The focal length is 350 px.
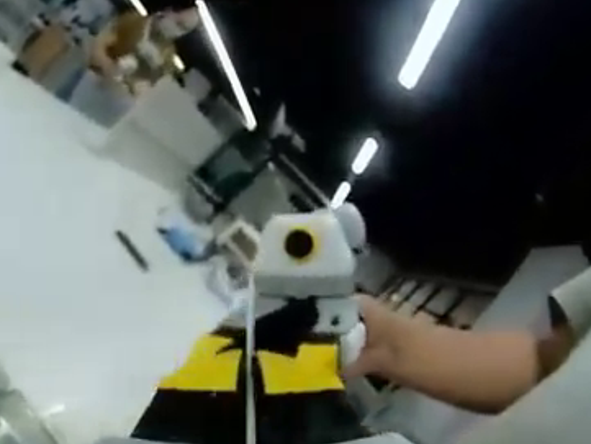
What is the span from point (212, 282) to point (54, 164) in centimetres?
61.0

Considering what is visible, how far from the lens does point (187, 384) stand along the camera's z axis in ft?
0.275

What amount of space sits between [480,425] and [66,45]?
4.933 meters

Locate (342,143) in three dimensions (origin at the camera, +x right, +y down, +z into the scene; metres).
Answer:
(0.715, -1.143, 5.020)

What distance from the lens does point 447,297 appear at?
4580 mm

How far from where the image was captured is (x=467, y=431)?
1.502 metres

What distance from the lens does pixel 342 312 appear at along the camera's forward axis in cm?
23.6

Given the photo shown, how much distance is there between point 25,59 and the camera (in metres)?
2.629

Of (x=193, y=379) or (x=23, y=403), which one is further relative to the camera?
(x=23, y=403)

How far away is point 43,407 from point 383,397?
274.6 centimetres

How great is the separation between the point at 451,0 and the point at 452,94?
4.552 feet

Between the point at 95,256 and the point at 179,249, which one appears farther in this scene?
the point at 179,249

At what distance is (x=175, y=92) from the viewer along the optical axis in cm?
115.6

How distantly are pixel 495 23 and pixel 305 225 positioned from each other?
2677 mm

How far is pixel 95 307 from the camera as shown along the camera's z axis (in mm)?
448

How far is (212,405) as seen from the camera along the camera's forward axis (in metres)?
0.075

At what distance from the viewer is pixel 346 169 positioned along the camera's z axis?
548.5 cm

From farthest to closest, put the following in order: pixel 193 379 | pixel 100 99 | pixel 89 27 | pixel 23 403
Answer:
pixel 89 27, pixel 100 99, pixel 23 403, pixel 193 379

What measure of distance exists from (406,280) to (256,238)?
498.5 cm

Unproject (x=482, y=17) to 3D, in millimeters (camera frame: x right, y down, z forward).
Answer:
(1457, -1462, 1992)

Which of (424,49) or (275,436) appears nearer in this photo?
(275,436)

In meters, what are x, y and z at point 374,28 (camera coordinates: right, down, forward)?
(0.810, -1.813, 2.912)

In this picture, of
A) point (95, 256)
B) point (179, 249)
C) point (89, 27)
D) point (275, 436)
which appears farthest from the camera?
point (89, 27)
